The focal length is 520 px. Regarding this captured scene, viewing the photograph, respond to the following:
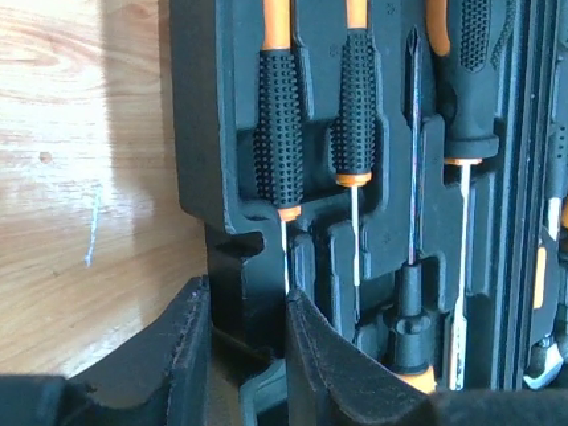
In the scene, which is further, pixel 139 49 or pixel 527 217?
pixel 527 217

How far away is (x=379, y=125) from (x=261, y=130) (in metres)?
0.048

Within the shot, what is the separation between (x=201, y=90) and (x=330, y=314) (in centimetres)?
8.2

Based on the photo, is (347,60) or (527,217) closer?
(347,60)

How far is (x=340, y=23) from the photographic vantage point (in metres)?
0.148

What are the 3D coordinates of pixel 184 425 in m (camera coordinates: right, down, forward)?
(-0.017, 0.036, 0.085)

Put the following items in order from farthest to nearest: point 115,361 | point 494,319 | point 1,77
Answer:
point 494,319
point 1,77
point 115,361

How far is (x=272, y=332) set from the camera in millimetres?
142

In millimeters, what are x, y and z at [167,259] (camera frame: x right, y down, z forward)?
(-36, 14, 156)

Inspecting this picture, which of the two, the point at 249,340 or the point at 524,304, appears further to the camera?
the point at 524,304

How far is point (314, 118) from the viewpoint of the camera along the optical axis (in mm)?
146

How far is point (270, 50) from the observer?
0.435 feet

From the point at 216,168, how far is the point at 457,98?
101 millimetres

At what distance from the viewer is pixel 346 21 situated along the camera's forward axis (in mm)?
149

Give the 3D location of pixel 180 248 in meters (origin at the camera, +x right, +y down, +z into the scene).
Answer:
(-0.032, 0.011, 0.159)

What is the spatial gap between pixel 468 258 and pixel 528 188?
4.1cm

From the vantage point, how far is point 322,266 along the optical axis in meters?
0.163

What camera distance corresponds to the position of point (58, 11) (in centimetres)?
12.6

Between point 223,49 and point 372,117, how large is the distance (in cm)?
5.9

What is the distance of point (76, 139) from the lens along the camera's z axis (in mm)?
134

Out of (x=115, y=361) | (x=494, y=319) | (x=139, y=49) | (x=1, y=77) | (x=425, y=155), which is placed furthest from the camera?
(x=494, y=319)

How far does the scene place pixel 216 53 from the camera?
122 mm

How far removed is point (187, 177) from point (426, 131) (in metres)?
0.088
